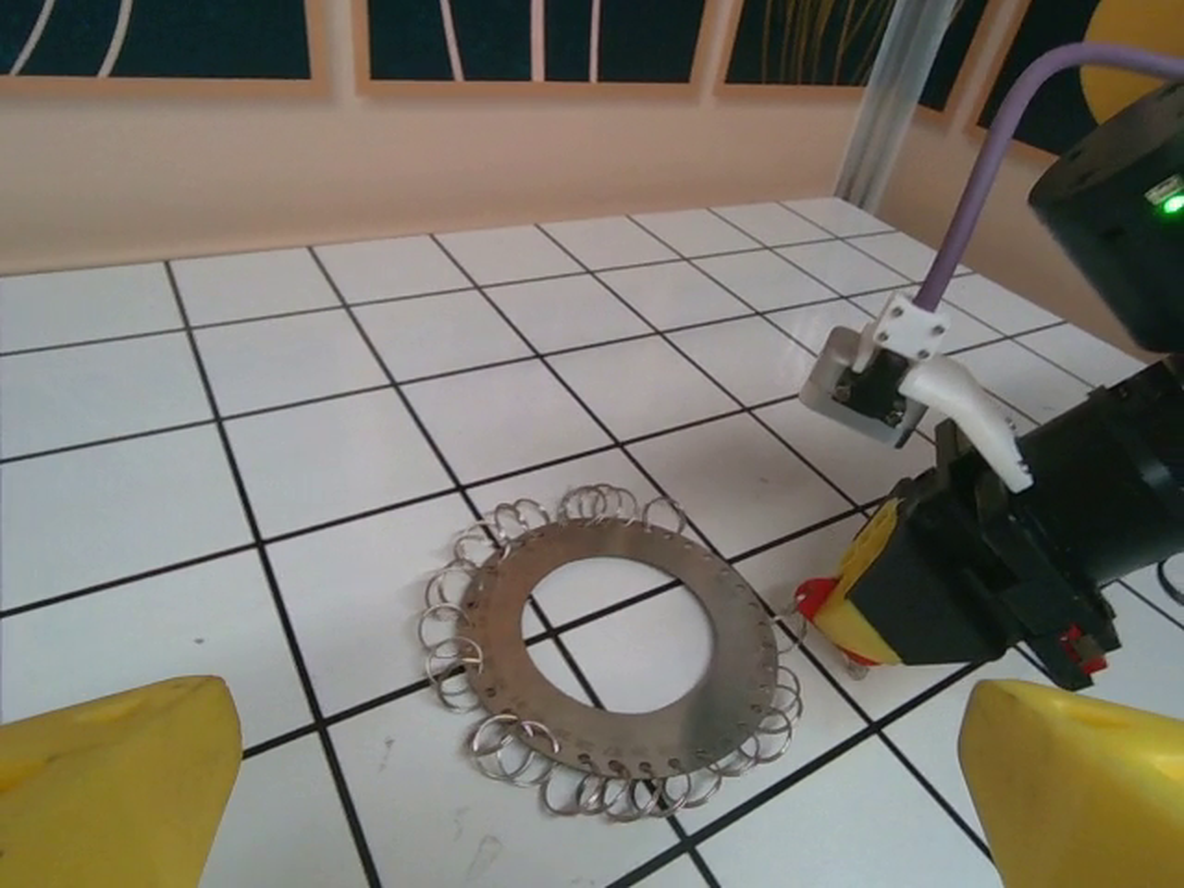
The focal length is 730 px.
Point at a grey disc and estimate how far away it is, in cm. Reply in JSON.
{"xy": [668, 740], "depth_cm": 28.7}
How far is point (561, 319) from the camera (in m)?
0.536
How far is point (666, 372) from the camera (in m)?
0.499
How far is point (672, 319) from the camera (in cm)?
56.0
